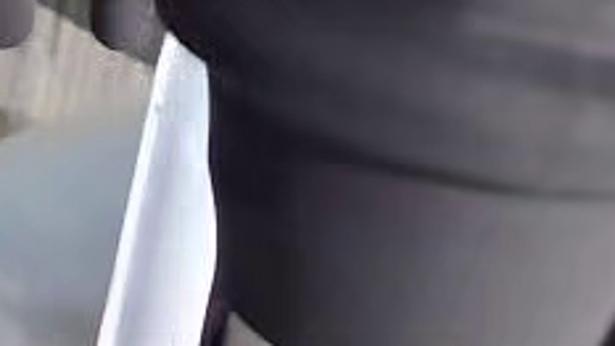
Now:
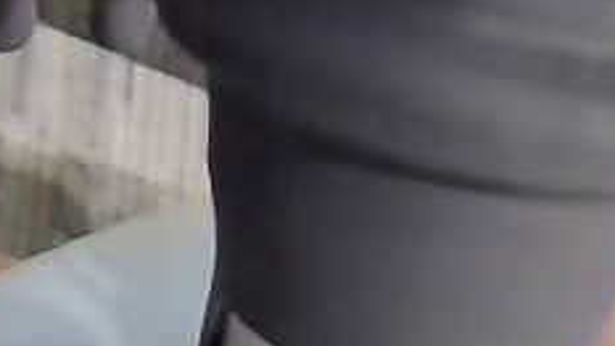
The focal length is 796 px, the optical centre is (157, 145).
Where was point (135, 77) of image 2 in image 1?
[62, 30]
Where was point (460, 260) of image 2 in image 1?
on the gripper
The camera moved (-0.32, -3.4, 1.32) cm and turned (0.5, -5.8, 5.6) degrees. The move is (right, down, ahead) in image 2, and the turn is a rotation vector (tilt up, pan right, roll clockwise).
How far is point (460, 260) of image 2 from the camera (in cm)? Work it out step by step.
In image 1: it moves with the camera, so can't triangulate
Estimated depth ≈ 6.6 cm
